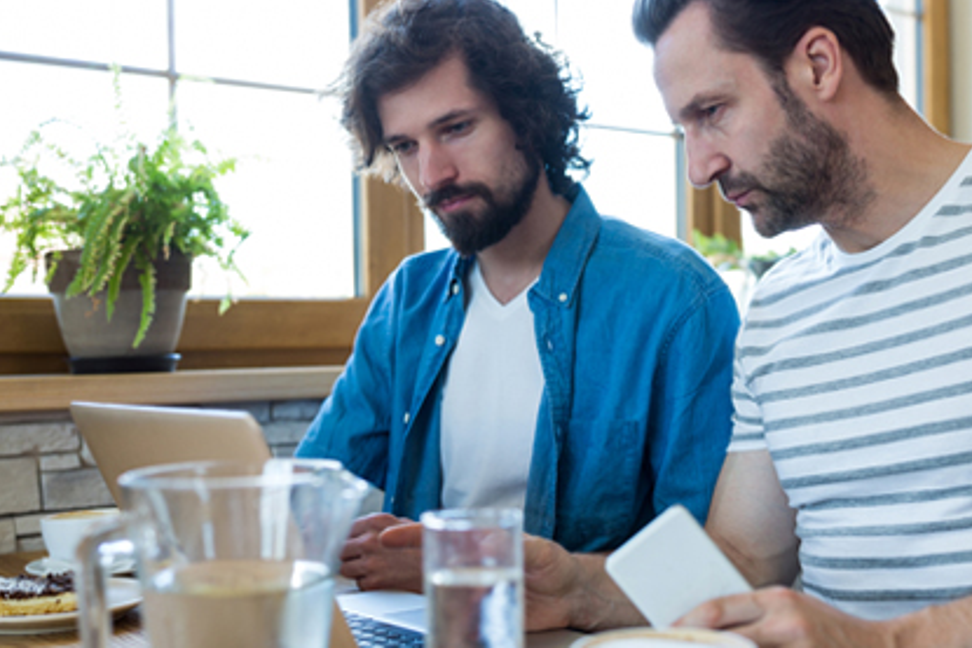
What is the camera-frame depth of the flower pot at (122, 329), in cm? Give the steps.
Edges: (48, 285), (190, 284)
True span across the view ≈ 23.3 cm
Span in the image = √((190 - 48)² + (285 - 284)²) = 142 px
Focal length ≈ 1080 px
Depth = focal length × true span / span in the image = 1080 × 23.3 / 142 = 177.2 cm
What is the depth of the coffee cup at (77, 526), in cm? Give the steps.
Edges: (39, 521), (119, 512)
True span across the view ≈ 9.6 cm
Span in the image = √((119 - 39)² + (521 - 512)²) = 81 px
Depth = focal length × true span / span in the image = 1080 × 9.6 / 81 = 128.0 cm
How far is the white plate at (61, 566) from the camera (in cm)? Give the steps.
Edges: (24, 565), (133, 567)
True span across the view ≈ 12.9 cm
Span in the image = √((133 - 24)² + (567 - 565)²) = 109 px
Depth = focal length × true span / span in the image = 1080 × 12.9 / 109 = 127.8 cm
